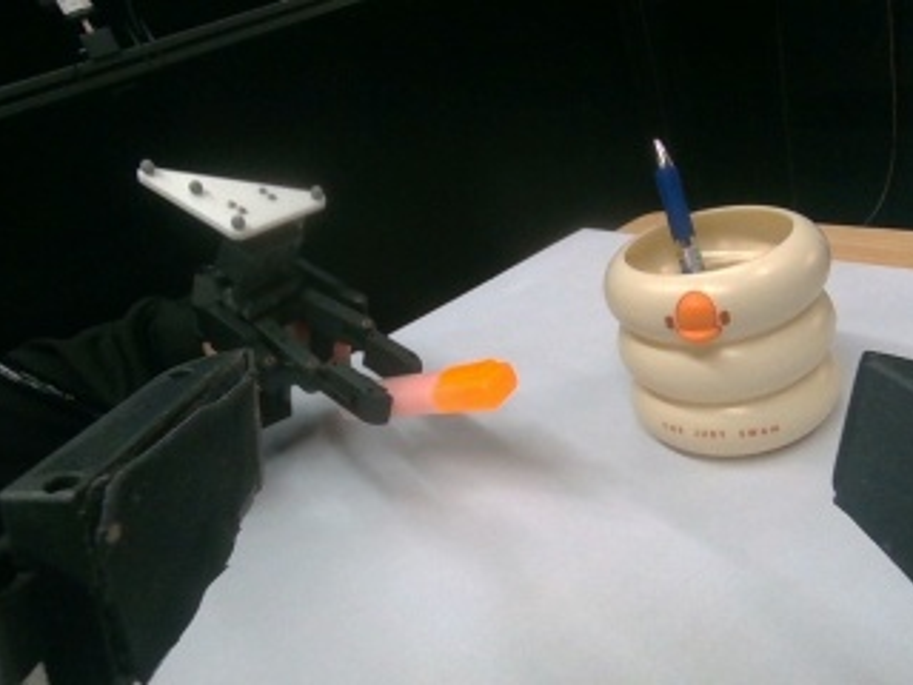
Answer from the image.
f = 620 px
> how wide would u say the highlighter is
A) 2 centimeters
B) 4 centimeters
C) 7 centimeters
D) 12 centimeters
A)
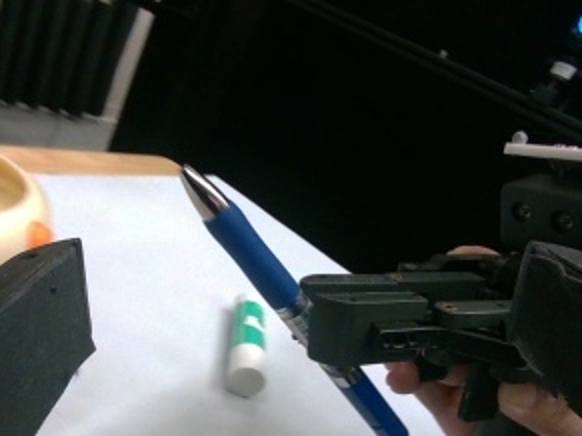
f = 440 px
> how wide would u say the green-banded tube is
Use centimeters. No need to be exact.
3 centimeters
